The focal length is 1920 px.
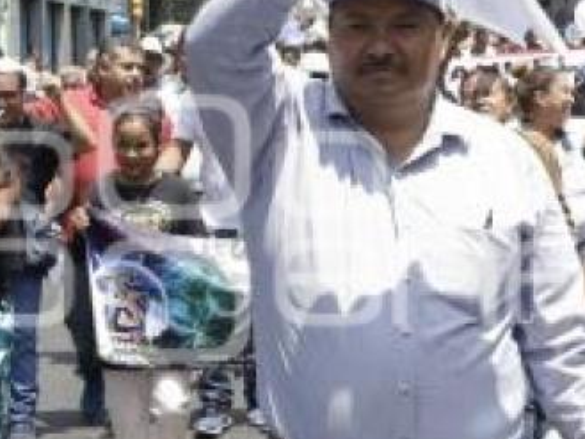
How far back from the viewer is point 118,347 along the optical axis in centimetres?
739

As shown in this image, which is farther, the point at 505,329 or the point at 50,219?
the point at 50,219

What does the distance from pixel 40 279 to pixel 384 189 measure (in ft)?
20.7

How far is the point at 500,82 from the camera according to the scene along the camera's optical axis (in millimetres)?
9698

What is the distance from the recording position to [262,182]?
11.6ft

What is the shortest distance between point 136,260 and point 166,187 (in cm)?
38

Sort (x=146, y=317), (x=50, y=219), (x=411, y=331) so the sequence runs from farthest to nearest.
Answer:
(x=50, y=219), (x=146, y=317), (x=411, y=331)

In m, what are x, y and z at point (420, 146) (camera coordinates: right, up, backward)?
(0.23, 0.13, -3.49)

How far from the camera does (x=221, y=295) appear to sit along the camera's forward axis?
7.56m

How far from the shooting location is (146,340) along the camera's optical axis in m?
7.38

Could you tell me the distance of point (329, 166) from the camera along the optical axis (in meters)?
3.47

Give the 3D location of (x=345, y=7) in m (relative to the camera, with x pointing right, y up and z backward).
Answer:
(0.10, 0.38, -3.45)

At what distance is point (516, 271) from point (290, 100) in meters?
0.53

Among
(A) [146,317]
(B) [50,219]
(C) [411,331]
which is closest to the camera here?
(C) [411,331]

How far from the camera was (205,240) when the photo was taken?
768 cm

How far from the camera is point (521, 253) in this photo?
361 centimetres

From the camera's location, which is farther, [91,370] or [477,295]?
[91,370]

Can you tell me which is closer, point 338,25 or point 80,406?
point 338,25

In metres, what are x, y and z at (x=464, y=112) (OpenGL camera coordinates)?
(0.33, 0.20, -3.67)

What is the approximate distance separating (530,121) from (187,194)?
5.36ft

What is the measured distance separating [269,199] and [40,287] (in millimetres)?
6422

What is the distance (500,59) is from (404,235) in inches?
415

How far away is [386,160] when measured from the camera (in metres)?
3.48
